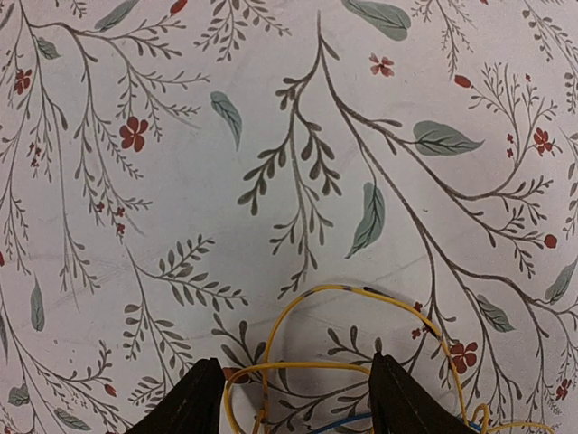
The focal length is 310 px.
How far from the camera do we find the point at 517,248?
10.8 centimetres

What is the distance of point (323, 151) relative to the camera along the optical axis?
0.109 meters

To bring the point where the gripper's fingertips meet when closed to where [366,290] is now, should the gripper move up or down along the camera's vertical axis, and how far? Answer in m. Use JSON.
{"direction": "up", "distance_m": 0.025}

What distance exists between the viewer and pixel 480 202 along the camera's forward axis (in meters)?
0.108

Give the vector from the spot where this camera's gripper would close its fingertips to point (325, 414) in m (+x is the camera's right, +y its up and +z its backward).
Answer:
(0.013, -0.028, -0.012)

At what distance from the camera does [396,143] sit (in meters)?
0.109

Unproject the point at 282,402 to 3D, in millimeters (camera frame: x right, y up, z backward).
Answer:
(-3, -74, -106)

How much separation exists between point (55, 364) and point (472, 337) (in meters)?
0.190

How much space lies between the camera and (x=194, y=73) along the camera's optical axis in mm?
109

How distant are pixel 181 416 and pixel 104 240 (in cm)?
7.6

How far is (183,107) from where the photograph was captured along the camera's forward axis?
0.109 meters

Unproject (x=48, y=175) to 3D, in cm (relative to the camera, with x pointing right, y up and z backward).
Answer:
(-10.8, 1.7, -10.7)

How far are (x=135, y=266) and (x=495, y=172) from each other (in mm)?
150

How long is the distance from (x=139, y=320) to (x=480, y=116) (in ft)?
0.535

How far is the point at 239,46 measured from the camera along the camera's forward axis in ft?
0.360

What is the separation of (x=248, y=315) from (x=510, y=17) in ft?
0.638

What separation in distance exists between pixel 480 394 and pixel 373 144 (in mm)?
122

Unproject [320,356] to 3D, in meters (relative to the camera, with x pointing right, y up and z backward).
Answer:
(0.011, -0.053, -0.106)

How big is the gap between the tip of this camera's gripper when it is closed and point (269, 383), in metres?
0.020

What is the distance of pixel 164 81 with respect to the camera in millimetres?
109

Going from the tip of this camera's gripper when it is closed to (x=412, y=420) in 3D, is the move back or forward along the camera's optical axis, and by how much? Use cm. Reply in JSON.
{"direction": "back", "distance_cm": 3.4}

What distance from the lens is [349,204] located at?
10.8 cm
